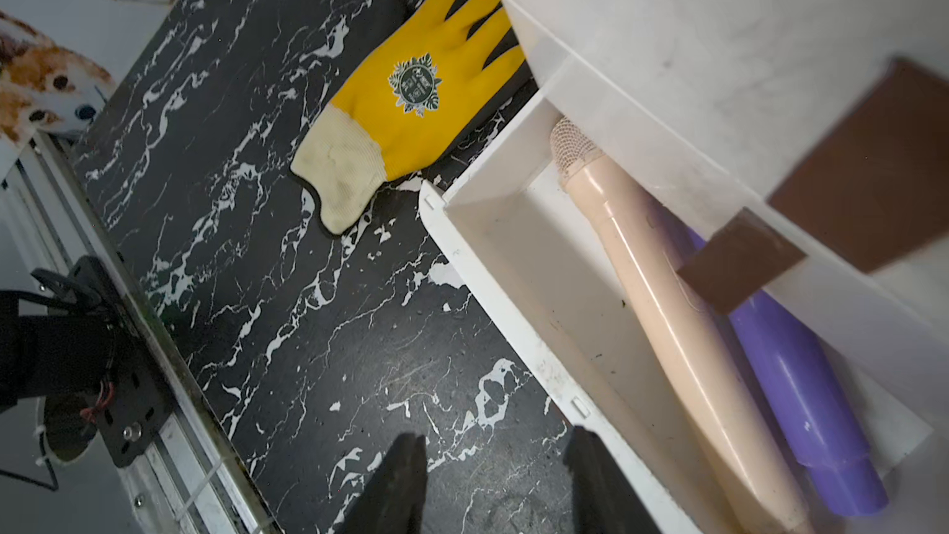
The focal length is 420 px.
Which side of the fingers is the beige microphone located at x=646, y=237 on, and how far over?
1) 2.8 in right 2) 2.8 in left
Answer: 1
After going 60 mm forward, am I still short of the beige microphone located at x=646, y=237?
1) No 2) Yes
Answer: 2
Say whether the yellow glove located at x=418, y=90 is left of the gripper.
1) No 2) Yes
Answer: 2
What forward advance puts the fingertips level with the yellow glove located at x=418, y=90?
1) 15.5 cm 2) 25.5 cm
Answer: 2
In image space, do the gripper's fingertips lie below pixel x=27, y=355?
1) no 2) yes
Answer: 2
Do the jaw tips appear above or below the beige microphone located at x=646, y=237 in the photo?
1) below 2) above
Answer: 1
